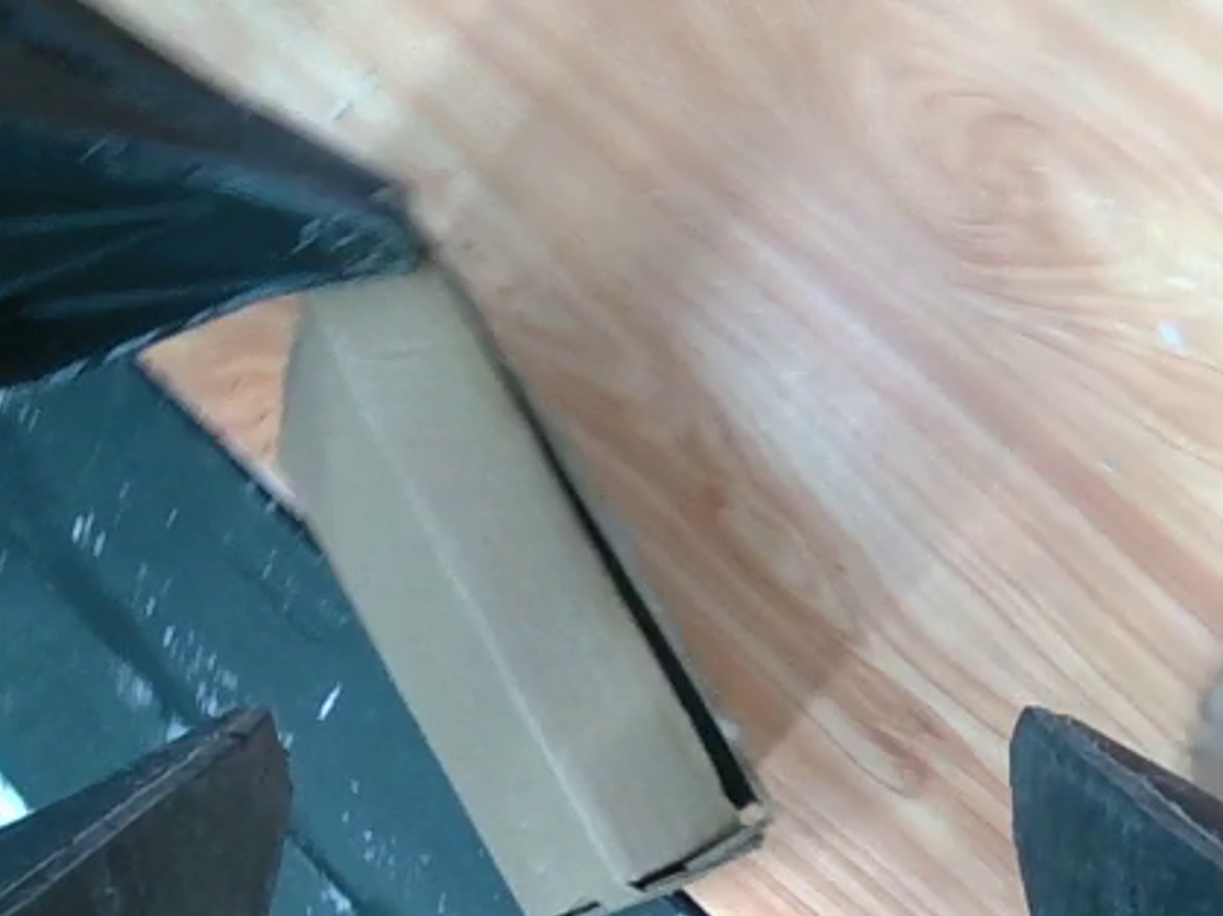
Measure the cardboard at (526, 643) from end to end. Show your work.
Real size ≈ 12.4 cm
Edge pixels: (330, 290), (664, 891)
Size in pixels = √((664 − 330)² + (891 − 290)²) = 688 px
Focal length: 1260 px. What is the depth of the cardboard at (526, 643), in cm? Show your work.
Depth = focal length × real size ÷ size in pixels = 1260 × 12.4 ÷ 688 = 22.7 cm
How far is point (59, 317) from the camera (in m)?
0.217
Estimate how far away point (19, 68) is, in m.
0.176
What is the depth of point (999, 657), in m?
0.268
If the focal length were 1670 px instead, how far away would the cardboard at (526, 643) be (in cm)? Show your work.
Depth = focal length × real size ÷ size in pixels = 1670 × 12.4 ÷ 688 = 30.1 cm
